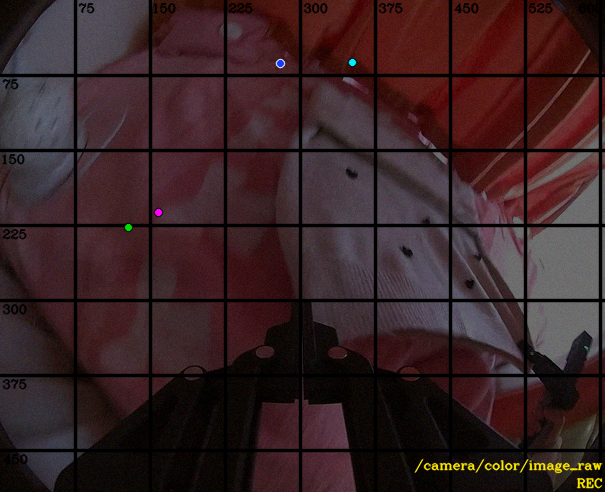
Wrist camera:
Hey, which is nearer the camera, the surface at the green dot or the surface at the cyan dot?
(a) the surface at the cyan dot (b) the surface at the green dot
(b)
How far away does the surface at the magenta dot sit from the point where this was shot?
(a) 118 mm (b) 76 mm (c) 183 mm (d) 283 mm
(c)
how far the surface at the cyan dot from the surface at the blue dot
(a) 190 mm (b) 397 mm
(a)
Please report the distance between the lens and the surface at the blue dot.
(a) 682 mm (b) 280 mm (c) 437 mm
(c)
